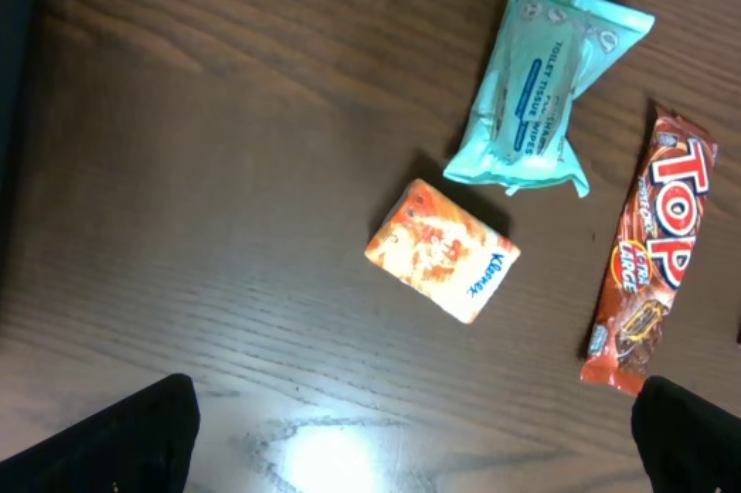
### How long is it, the orange pack seen at (435, 247), in centimetres? Use a full sentence.
The real-world length of the orange pack seen at (435, 247) comes to approximately 7.3 cm.

### The orange pack seen at (435, 247): how wide, in centimetres? Use a full sentence.
The width across the orange pack seen at (435, 247) works out to 5.1 cm.

### At what distance from the camera does the orange pack seen at (435, 247) appear, in centimetres? Use a full sentence.
Measured from the camera, the orange pack seen at (435, 247) is 25.6 cm away.

### Tell me the distance from the viewpoint to the teal wipes pack seen at (568, 33). Give it in centimetres. Use a full sentence.
The distance from the camera to the teal wipes pack seen at (568, 33) is 24.0 cm.

